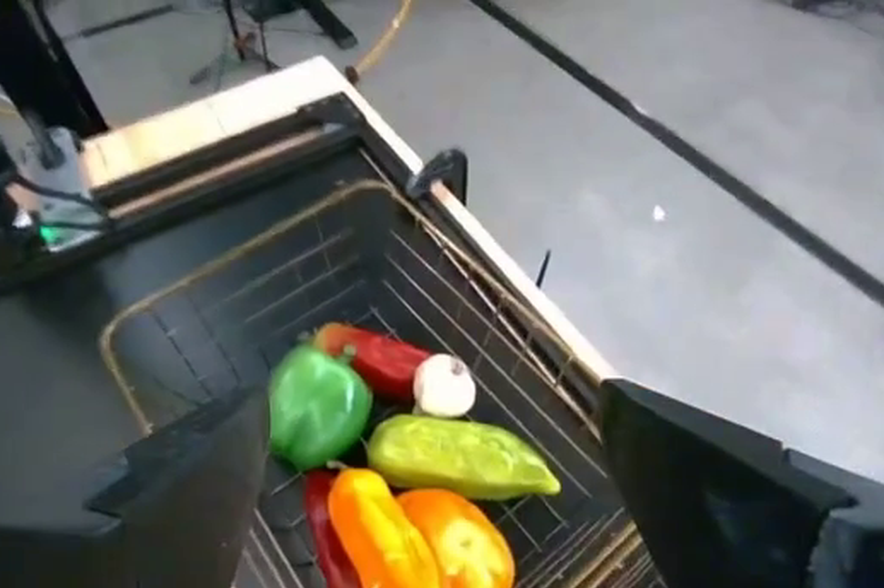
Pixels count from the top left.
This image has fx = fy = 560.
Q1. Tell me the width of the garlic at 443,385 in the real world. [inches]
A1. 1.7 in

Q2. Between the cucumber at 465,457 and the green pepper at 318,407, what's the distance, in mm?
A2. 103 mm

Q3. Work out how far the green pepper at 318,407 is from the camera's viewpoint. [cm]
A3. 37.3 cm

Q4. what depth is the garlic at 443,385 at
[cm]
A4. 39.1 cm

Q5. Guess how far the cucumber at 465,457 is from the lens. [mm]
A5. 367 mm

